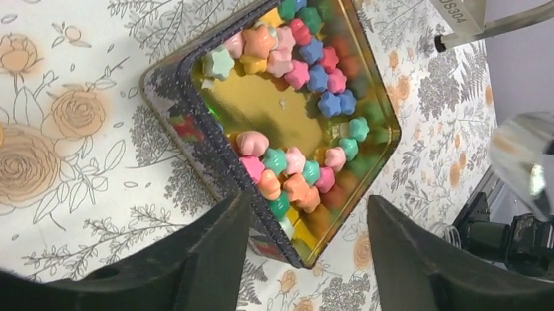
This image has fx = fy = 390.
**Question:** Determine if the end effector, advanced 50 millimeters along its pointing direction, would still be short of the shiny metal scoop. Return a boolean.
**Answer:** true

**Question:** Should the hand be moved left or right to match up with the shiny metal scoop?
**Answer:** right

